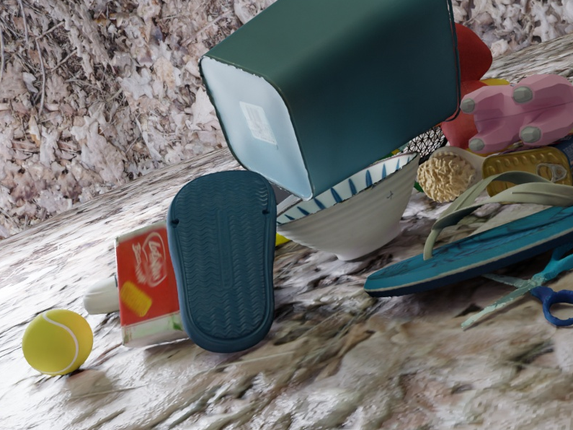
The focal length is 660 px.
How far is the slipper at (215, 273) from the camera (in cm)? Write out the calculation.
Opposite edges: (224, 170), (223, 353)
Actual size across the view: about 17.1 cm
Size in pixels = sqrt((224 - 223)^2 + (353 - 170)^2) = 183 px
Distance = focal length * actual size / size in pixels = 660 * 17.1 / 183 = 61.7 cm
